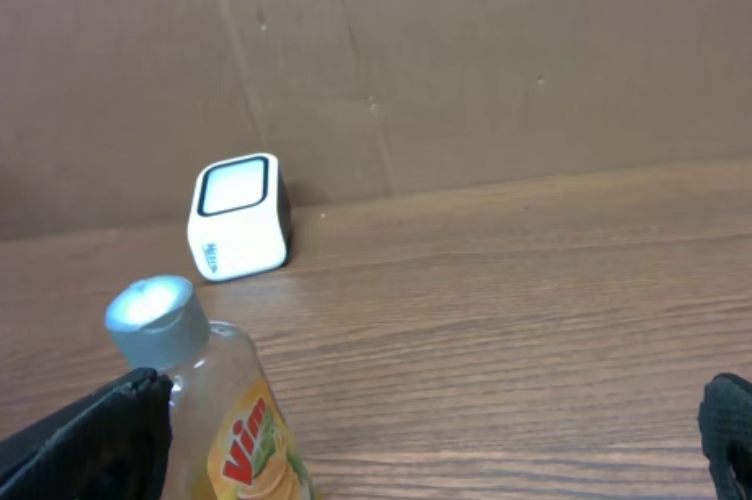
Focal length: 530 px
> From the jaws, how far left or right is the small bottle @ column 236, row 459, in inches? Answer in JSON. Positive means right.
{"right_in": -3.4}
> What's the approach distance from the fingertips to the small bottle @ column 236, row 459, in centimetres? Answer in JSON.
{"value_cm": 7.7}
